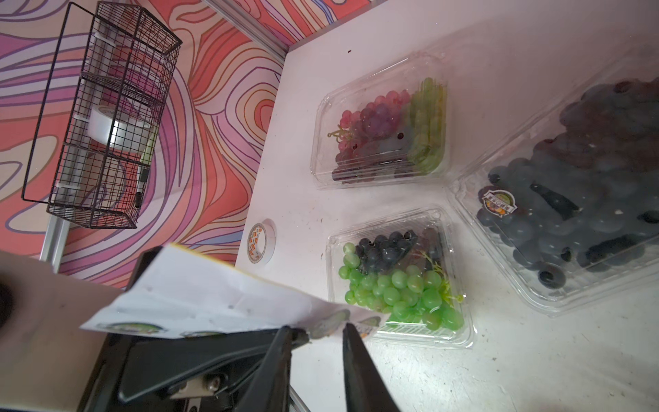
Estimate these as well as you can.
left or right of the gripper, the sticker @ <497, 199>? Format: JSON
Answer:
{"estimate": "right"}
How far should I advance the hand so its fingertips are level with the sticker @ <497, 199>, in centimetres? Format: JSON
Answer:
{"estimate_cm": 12.4}
